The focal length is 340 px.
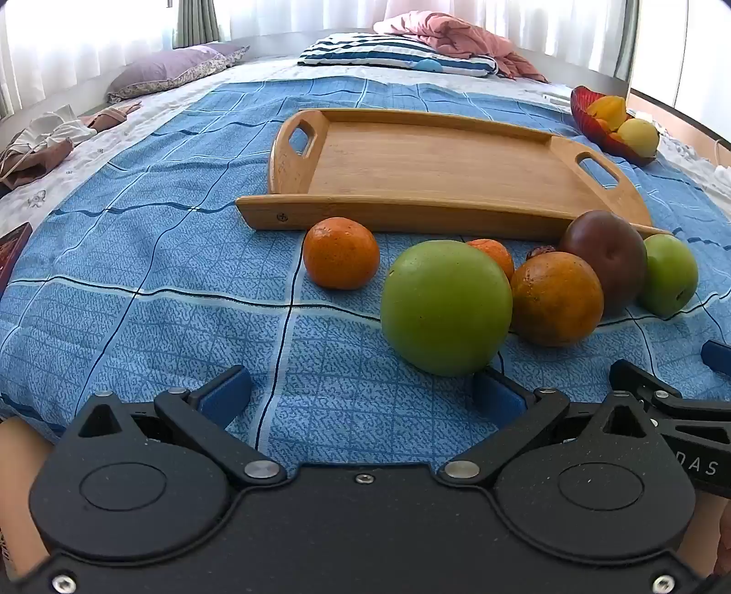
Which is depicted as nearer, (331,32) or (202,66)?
(202,66)

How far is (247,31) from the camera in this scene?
131.1 centimetres

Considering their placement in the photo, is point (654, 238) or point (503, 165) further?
point (503, 165)

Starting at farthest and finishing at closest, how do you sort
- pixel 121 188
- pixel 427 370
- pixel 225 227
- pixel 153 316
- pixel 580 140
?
pixel 580 140 > pixel 121 188 > pixel 225 227 > pixel 153 316 > pixel 427 370

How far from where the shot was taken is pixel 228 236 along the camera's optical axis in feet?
0.732

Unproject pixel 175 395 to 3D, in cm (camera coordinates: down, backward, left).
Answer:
(3.1, -8.4, 5.4)

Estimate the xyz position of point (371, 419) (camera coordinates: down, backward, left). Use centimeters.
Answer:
(5.4, -13.2, -0.3)

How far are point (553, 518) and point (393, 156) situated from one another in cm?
32.9

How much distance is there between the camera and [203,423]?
0.238 feet

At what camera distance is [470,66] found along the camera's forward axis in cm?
95.7

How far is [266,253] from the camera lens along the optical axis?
8.27 inches

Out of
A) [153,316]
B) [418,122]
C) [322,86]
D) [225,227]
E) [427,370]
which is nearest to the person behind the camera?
[427,370]

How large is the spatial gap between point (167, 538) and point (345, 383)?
11.1cm

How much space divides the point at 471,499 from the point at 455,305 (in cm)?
8.2

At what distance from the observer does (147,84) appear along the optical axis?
898 millimetres

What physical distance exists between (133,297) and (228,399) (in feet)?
0.395

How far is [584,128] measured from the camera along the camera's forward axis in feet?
1.638

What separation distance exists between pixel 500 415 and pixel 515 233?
16.0cm

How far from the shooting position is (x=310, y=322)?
16.8 cm

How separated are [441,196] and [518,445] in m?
0.232

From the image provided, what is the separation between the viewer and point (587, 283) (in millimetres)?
137

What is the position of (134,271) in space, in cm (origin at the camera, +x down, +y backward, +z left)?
(-1.1, -19.7, 15.8)

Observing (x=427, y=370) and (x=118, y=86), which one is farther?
(x=118, y=86)
